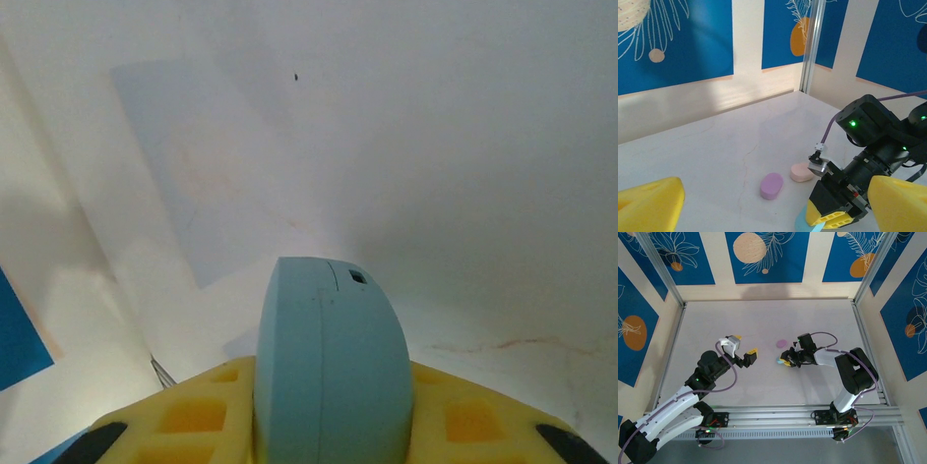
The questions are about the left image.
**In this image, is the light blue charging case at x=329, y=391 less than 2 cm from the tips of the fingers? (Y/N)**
N.

